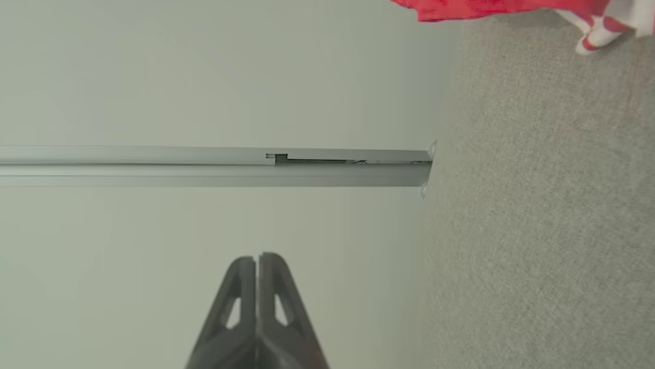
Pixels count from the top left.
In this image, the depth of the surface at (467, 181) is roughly 319 mm.
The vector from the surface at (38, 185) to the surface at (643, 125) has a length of 787 mm.
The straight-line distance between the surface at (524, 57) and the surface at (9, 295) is 908 mm.
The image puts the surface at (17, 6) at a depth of 590 mm.
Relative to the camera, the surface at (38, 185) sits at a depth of 690 mm.
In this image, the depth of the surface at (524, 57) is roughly 262 mm.
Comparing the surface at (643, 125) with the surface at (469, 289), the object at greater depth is the surface at (469, 289).
